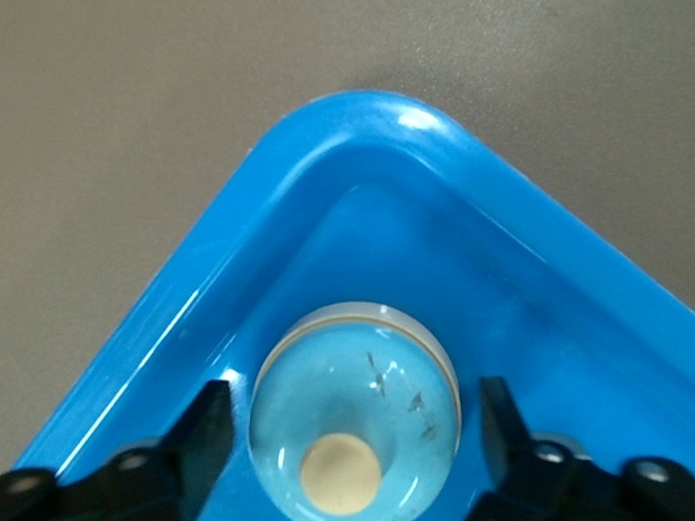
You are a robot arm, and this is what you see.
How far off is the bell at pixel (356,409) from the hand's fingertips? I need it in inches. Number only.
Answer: 1.4
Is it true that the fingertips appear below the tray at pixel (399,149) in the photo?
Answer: yes
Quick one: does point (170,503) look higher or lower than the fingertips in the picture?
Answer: lower
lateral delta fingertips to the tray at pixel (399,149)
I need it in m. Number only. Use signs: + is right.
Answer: 0.013
